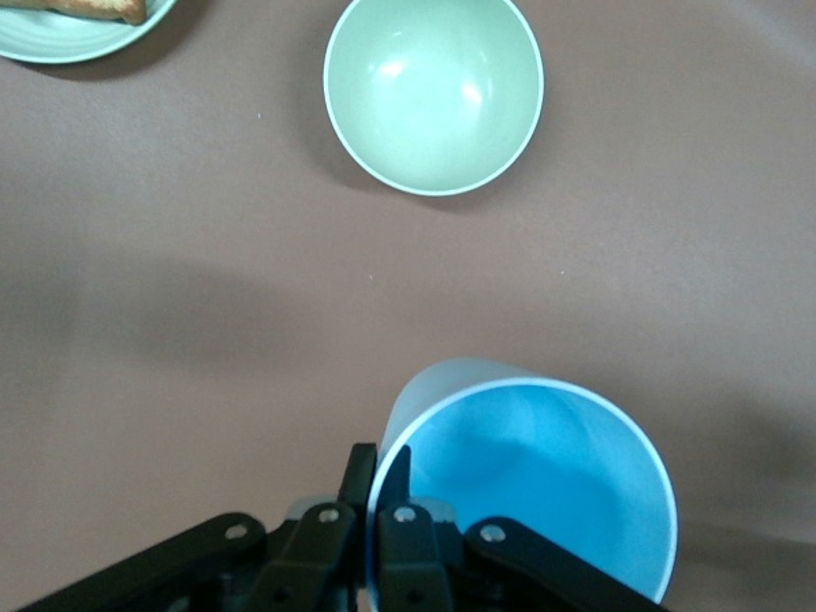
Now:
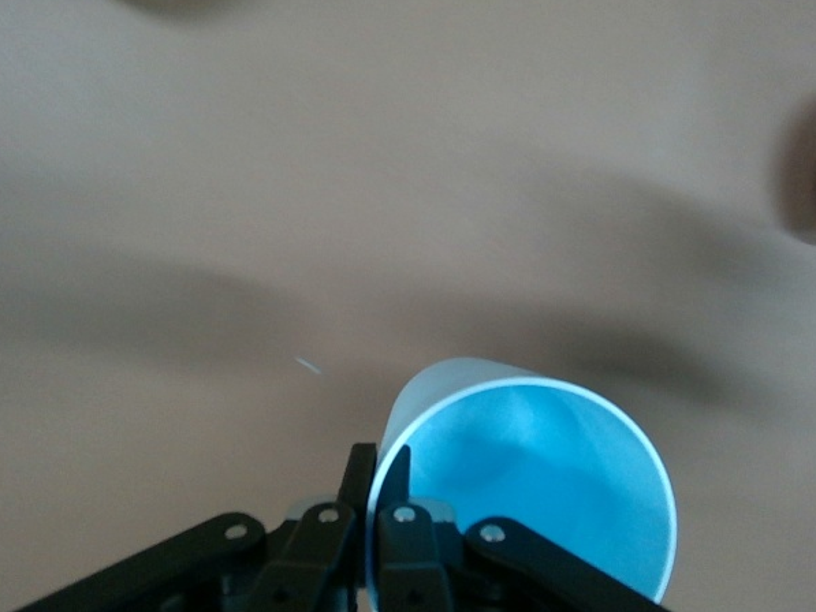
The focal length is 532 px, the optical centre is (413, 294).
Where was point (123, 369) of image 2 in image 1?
hidden
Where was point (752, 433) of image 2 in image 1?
out of view
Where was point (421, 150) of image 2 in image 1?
[667, 313]
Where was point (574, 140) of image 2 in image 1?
[808, 294]
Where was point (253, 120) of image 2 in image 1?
[520, 295]
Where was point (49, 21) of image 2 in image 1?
[356, 222]
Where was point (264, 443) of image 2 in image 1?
hidden
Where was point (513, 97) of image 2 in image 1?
[751, 259]
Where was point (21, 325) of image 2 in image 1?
[312, 483]
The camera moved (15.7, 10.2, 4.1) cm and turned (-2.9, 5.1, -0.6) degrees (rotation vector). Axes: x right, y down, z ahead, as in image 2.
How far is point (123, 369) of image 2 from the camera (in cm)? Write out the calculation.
Same point in image 1: hidden, so can't triangulate
Depth by eye ≈ 38.2 cm
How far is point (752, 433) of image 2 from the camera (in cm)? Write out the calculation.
Same point in image 1: out of view, so can't triangulate
Depth by eye ≈ 50.0 cm
